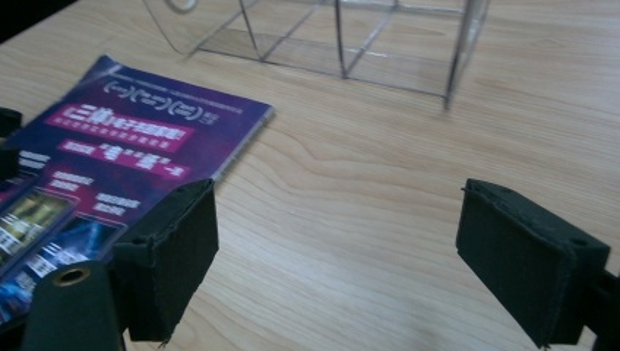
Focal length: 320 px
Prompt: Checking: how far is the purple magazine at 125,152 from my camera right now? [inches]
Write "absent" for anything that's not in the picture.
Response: 8.6 in

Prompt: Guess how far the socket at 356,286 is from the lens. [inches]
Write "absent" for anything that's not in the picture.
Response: absent

